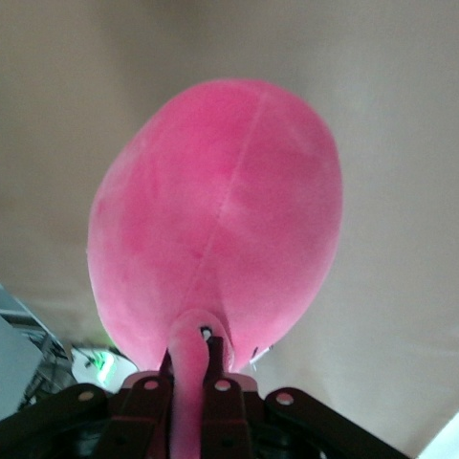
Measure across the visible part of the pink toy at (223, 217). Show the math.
Real size ~ 16.3 cm
Edges: (125, 353), (306, 103)
Apparent size = sqrt((306 - 125)**2 + (353 - 103)**2) = 309 px
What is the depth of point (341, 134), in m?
0.44
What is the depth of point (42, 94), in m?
0.48
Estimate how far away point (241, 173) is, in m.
0.17
